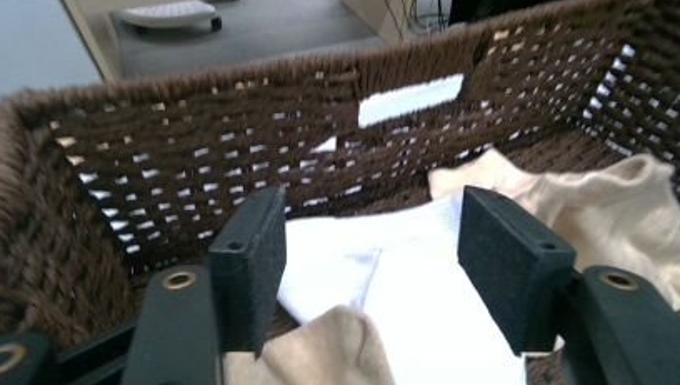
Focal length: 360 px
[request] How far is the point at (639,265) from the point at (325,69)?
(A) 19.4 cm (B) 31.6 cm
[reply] (A)
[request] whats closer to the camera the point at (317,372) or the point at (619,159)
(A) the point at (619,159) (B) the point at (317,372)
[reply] (B)
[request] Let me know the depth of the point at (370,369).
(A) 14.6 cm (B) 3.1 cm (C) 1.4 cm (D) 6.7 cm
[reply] (A)
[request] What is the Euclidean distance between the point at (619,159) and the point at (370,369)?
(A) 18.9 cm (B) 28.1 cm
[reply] (B)
